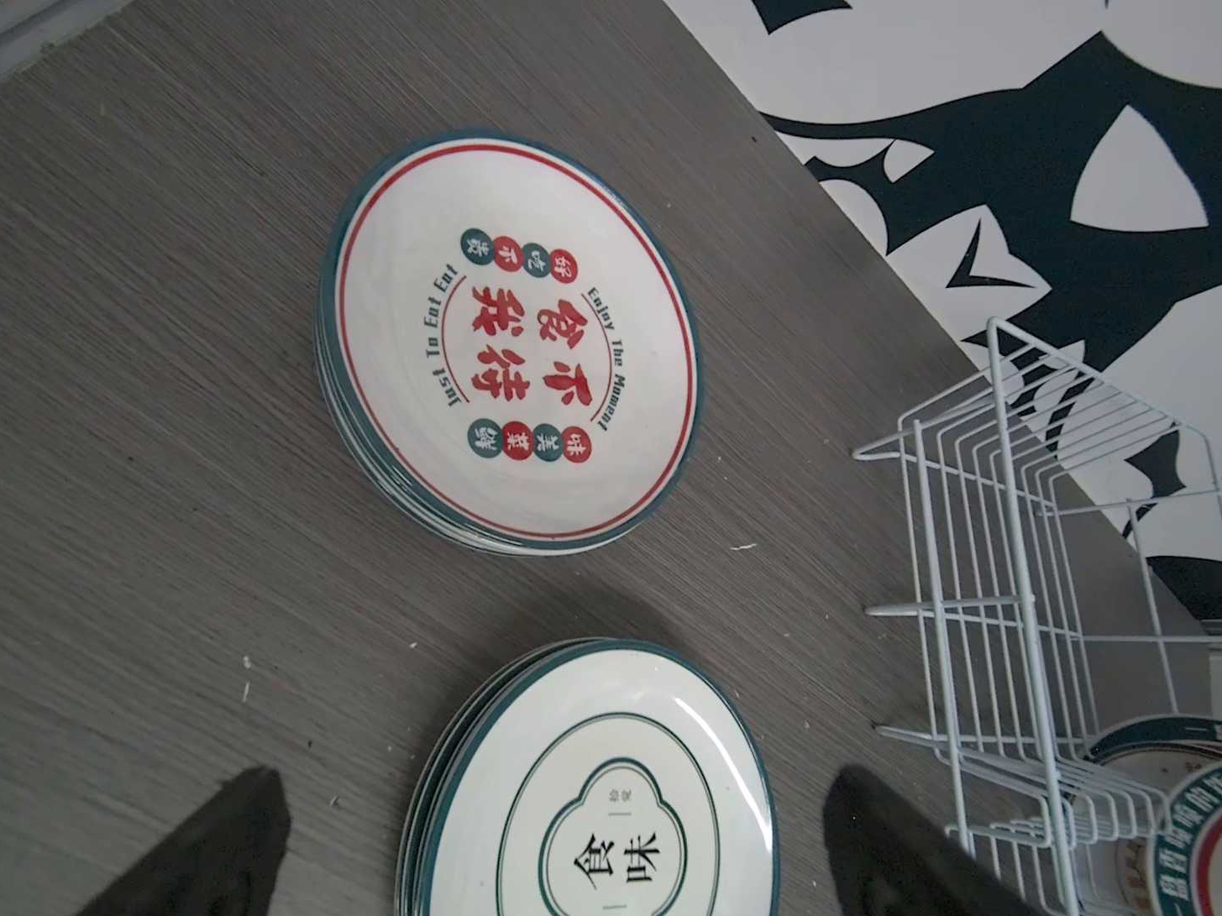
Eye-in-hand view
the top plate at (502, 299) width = 0.191 metres.
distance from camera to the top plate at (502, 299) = 0.283 metres.
